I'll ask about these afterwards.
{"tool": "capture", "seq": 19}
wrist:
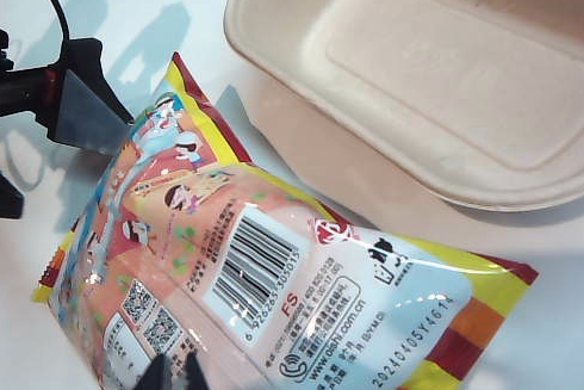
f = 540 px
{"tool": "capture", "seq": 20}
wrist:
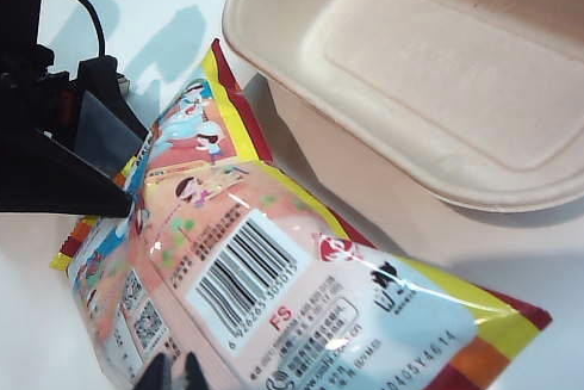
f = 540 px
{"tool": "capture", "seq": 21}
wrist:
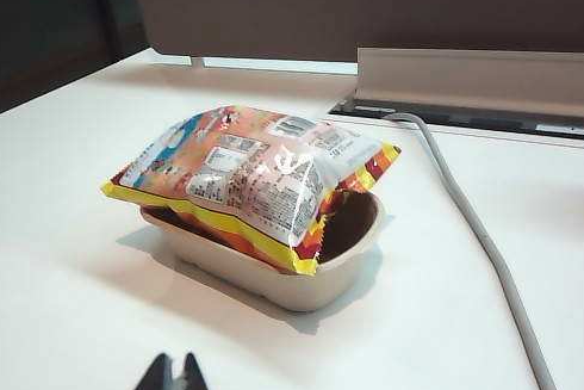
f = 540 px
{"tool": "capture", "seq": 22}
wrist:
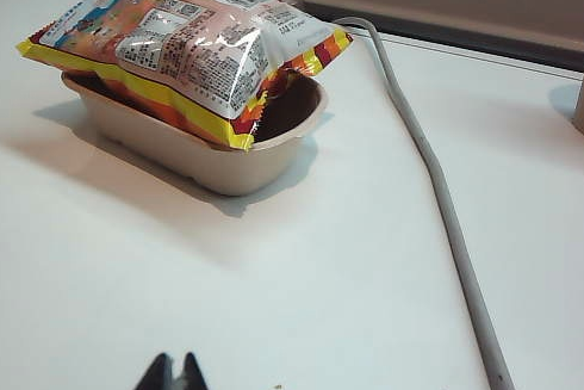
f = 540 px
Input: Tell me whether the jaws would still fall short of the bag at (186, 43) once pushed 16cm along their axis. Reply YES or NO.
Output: YES
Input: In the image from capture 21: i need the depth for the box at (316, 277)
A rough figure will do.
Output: 33cm
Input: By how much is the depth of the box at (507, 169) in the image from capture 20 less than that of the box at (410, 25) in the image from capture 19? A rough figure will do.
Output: 5cm
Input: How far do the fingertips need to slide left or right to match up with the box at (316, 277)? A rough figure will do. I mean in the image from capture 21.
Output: 6cm to the right
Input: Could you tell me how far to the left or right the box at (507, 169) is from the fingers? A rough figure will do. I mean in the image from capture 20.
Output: 11cm to the right
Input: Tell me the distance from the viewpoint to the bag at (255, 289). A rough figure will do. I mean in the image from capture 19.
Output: 16cm
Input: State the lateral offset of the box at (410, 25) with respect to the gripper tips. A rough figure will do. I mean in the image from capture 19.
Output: 9cm to the right
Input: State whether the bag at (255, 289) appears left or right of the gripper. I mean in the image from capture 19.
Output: Right
